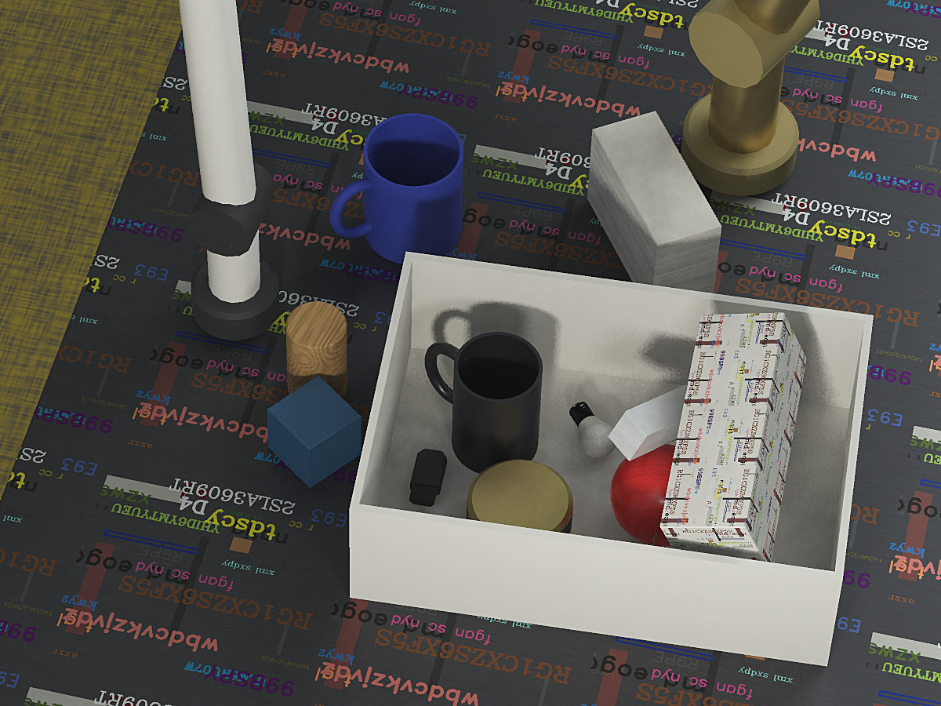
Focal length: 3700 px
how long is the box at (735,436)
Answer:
Approx. 0.7 ft
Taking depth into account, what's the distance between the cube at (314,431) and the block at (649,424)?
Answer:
Approx. 0.9 ft
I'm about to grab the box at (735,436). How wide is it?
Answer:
Approx. 0.3 ft
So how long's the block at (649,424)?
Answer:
Approx. 0.2 ft
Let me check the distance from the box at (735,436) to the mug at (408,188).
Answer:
Approx. 1.3 ft
